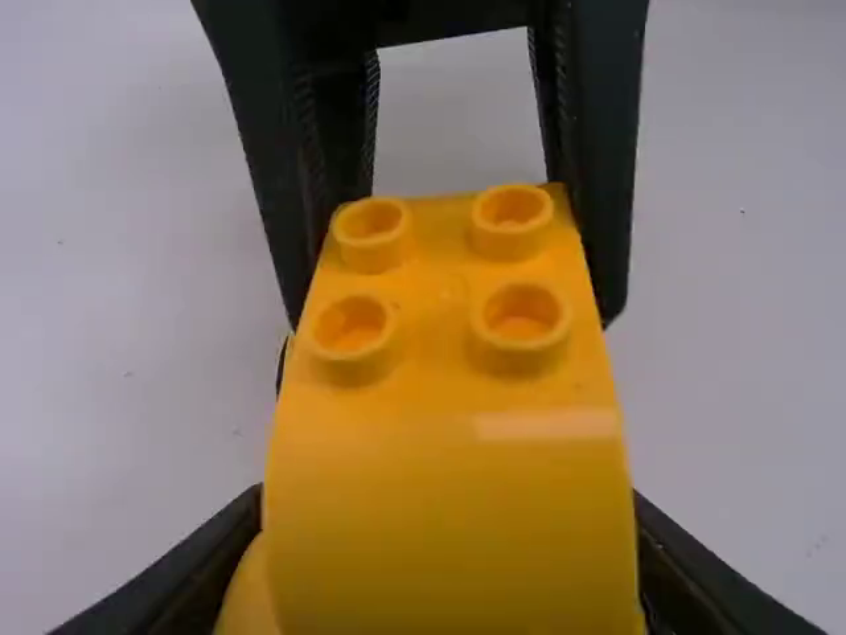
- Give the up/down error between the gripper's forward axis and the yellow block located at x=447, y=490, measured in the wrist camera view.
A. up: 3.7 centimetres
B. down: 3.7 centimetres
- A. up: 3.7 centimetres
